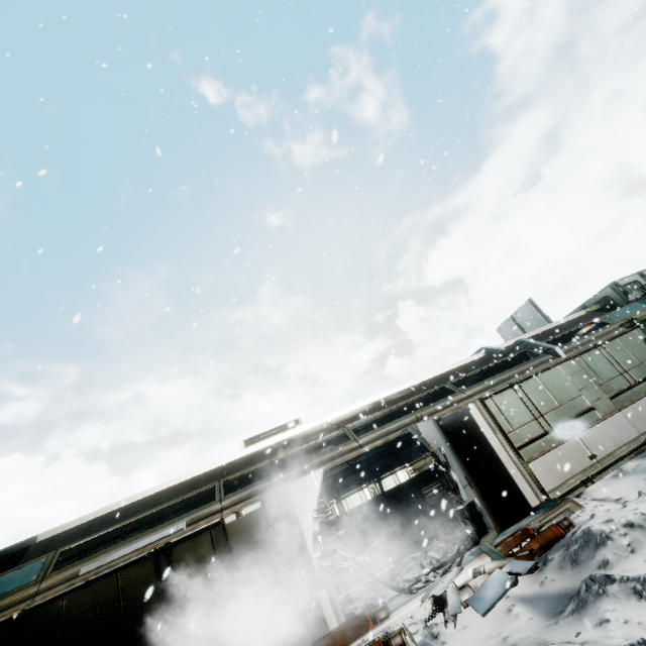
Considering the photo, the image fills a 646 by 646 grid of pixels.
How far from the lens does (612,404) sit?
9234mm

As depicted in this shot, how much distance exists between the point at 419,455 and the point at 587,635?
1297 centimetres

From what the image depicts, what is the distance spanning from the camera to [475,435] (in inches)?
335

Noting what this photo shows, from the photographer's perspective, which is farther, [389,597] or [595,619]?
[389,597]

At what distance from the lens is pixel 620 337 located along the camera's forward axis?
10.5m

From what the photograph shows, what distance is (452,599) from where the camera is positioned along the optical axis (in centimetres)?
534

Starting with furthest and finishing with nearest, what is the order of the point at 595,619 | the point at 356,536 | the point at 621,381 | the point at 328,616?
the point at 356,536 → the point at 621,381 → the point at 328,616 → the point at 595,619

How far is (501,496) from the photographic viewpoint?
7.79 meters

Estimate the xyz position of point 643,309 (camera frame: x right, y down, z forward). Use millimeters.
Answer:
(12216, -519, 12312)

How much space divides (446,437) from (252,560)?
5282 millimetres

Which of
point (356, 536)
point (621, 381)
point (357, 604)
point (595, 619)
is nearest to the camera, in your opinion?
point (595, 619)

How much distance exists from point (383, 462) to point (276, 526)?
1017 cm

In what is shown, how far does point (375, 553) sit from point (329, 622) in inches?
268

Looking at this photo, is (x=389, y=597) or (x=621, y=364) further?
(x=621, y=364)

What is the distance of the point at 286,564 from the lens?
21.1ft

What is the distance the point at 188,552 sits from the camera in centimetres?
650

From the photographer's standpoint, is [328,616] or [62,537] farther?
[62,537]

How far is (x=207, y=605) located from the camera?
20.1 feet

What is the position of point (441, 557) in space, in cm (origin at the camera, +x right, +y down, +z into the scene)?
(270, 535, 736)

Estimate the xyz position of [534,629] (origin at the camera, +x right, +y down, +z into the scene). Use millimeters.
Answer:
(2816, 4079, 4301)

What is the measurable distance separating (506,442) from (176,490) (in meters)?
9.24

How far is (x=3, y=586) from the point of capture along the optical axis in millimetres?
6598

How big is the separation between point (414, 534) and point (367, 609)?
7701 millimetres
